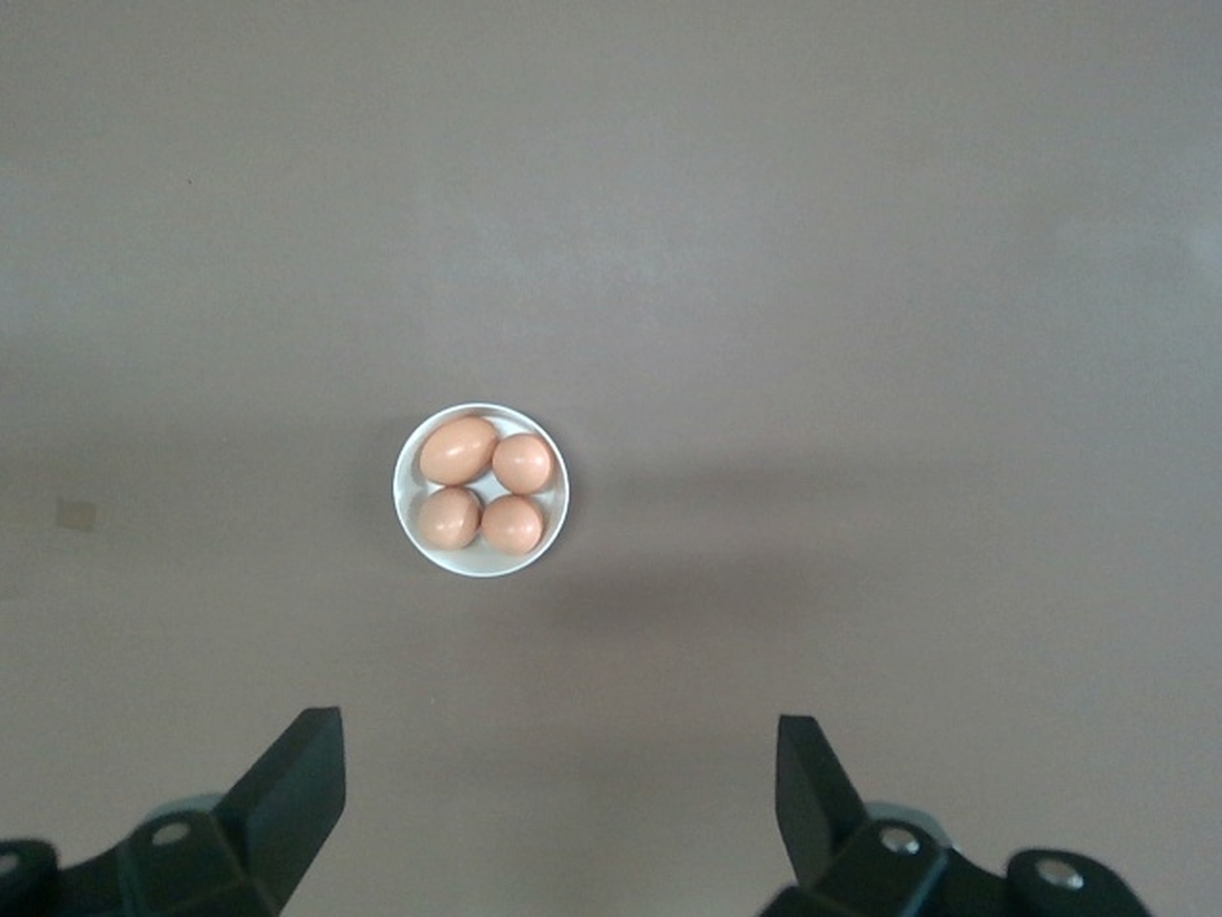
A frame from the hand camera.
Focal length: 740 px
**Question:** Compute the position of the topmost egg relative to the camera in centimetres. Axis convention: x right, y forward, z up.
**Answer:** [-11.0, 50.8, 0.5]

